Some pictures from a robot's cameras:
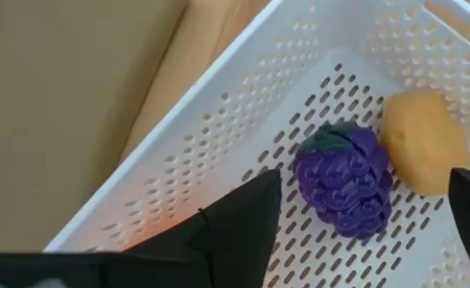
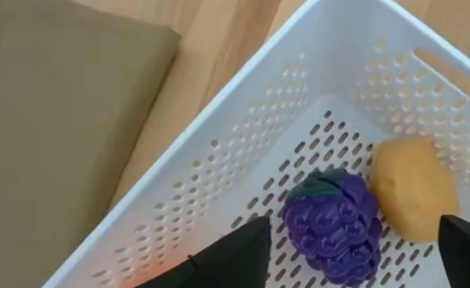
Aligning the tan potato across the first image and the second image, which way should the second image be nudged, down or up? up
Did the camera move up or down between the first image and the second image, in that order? up
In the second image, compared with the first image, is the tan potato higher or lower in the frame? lower
